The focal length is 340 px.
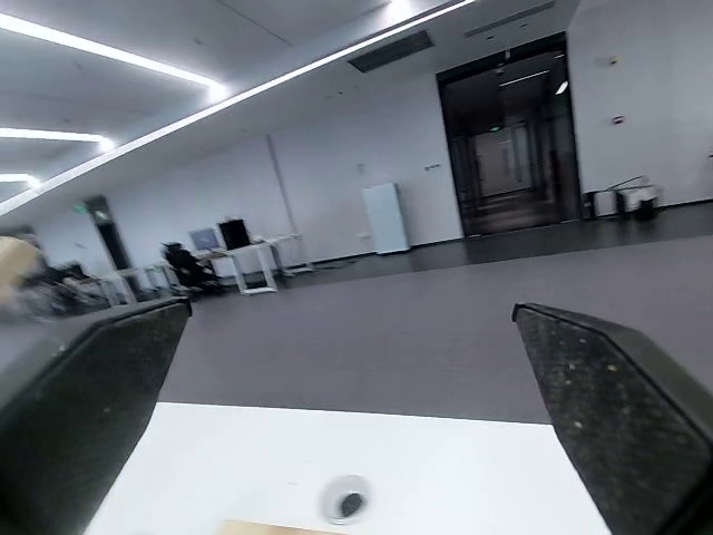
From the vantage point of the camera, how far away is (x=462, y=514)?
0.29 metres

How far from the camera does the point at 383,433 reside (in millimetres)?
410

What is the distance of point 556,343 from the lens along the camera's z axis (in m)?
0.08

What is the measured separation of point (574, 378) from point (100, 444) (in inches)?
3.70

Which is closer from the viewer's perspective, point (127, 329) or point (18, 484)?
point (18, 484)

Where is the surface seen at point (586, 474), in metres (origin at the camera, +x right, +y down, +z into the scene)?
(0.046, 0.038, 0.068)

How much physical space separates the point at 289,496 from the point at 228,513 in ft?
0.21

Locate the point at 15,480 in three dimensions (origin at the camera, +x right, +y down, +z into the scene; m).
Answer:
(-0.048, 0.027, 0.046)

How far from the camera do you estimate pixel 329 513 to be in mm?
323

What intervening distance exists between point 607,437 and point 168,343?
3.82 inches

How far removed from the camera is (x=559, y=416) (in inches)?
2.98

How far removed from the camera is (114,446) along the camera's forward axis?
66 mm

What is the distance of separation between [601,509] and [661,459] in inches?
0.81

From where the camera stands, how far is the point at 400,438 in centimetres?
39.5

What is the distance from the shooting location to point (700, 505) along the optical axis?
4.4 cm

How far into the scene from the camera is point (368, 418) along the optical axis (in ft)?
1.45

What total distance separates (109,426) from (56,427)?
0.01 metres

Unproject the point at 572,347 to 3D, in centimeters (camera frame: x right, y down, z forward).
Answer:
(4.5, 1.3, 7.1)

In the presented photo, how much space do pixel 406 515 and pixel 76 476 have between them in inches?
12.42
